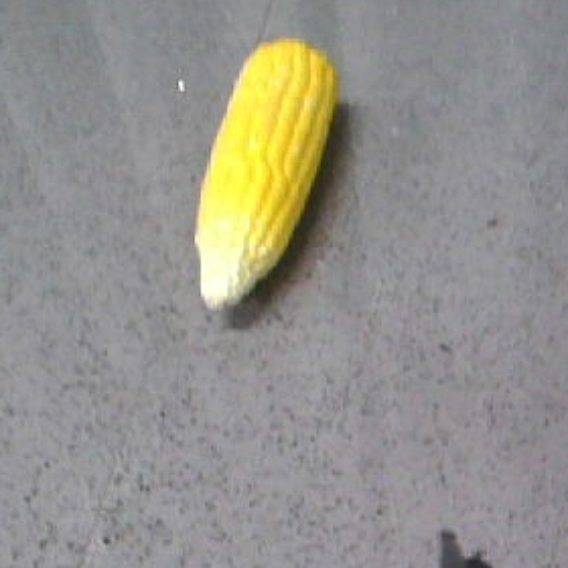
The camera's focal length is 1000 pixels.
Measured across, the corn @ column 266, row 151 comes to 1.8 inches.
